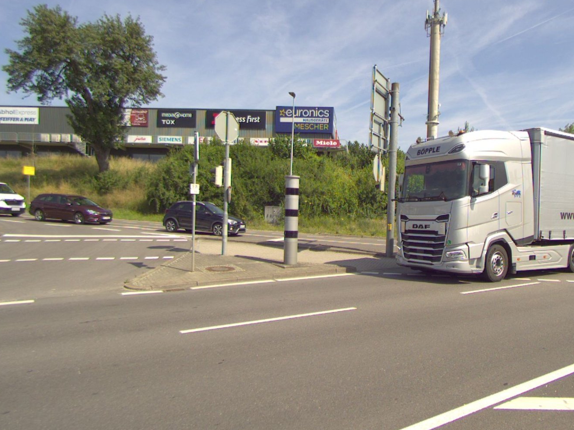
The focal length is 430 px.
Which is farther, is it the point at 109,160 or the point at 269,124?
the point at 269,124

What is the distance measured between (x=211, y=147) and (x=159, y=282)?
85.3ft

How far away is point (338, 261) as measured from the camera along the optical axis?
13511 millimetres

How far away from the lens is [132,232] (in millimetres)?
19144

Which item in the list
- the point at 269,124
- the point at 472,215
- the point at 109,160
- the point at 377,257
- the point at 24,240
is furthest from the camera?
the point at 269,124

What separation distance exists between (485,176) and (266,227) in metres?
17.1

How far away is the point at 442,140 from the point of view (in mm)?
11367

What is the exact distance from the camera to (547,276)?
10738 mm

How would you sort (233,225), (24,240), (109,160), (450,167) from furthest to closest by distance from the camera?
(109,160), (233,225), (24,240), (450,167)

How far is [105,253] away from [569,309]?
41.5ft

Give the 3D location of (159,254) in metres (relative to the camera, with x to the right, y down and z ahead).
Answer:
(-3.98, 1.19, 13.87)

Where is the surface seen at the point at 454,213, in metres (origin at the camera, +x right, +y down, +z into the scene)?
(4.23, -0.03, 10.44)

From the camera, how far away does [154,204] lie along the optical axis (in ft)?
101

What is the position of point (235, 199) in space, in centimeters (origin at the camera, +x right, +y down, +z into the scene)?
(-343, -99, 2938)

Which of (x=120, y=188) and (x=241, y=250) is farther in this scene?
(x=120, y=188)

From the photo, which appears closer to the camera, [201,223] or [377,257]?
[377,257]

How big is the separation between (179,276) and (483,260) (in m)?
7.57

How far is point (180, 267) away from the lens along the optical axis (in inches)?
449

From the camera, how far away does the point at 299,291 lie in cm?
889

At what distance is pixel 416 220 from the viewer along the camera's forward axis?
456 inches

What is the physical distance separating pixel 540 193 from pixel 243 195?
2151 cm

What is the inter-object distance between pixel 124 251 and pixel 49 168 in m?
33.0

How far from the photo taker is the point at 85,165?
42.9 m
